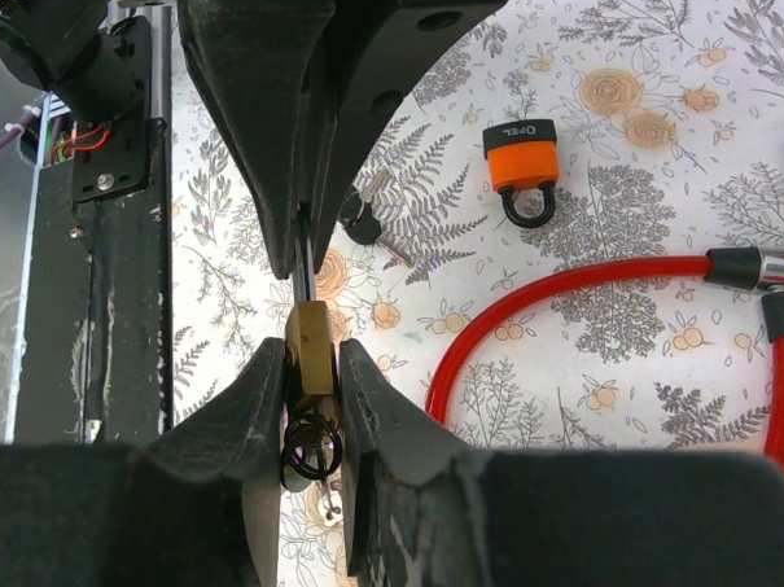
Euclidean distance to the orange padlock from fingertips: 275 mm.
